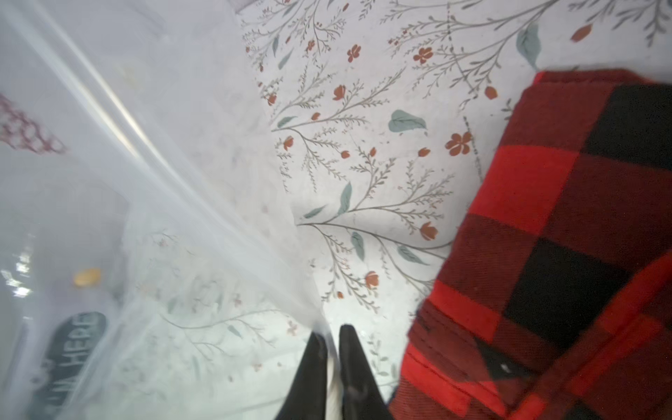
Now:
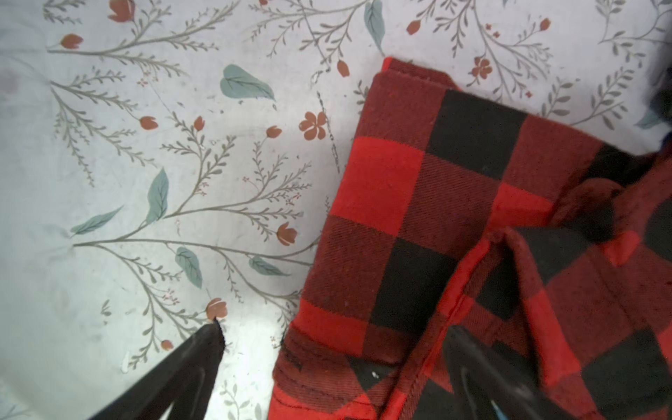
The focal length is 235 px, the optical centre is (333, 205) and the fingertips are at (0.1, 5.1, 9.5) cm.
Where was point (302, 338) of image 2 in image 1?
[432, 309]
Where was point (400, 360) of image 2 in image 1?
[538, 365]
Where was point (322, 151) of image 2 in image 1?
[465, 163]
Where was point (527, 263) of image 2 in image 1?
out of view
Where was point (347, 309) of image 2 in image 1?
[477, 295]
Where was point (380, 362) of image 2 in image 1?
[513, 358]
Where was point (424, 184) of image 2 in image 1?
[578, 184]
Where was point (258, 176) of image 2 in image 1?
[409, 185]
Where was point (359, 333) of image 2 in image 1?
[490, 322]
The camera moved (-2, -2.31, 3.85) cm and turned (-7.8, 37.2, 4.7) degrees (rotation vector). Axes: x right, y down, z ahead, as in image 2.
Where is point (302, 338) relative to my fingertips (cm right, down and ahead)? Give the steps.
In image 1: (432, 309)
Lens distortion: small
Corrected for the turn = (432, 309) rotated by (7.8, -37.2, -4.7) degrees = (278, 266)
Disparity in y = 266 − 338 = -72 px
Pixels from centre = 266 − 205 = 61 px
Depth = (focal length × move down − pixels from centre × move ahead) ÷ disparity = (235 × (-2.31) − 61 × 3.85) ÷ (-72) = (-542.85 − 234.85) ÷ (-72) = -777.7 ÷ (-72) = 10.8 cm
Right of the camera ≈ -1.4 cm
Down from the camera ≈ 5.7 cm
From the fingertips = (right, down, depth) − fingertips = (-1.4, 5.7, 10.8) − (0.1, 5.1, 9.5) = (-1.5, 0.6, 1.3) cm
Between the fingers? maybe
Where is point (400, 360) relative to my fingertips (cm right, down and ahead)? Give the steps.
In image 1: (538, 365)
Lens distortion: small
Corrected for the turn = (538, 365) rotated by (7.8, -37.2, -4.7) degrees = (351, 283)
Disparity in y = 283 − 360 = -77 px
Pixels from centre = 283 − 205 = 78 px
Depth = (focal length × move down − pixels from centre × move ahead) ÷ disparity = (235 × (-2.31) − 78 × 3.85) ÷ (-77) = (-542.85 − 300.3) ÷ (-77) = -843.15 ÷ (-77) = 10.9 cm
Right of the camera ≈ 3.1 cm
Down from the camera ≈ 6.7 cm
From the fingertips = (right, down, depth) − fingertips = (3.1, 6.7, 10.9) − (0.1, 5.1, 9.5) = (3.0, 1.6, 1.4) cm
Between the fingers? no
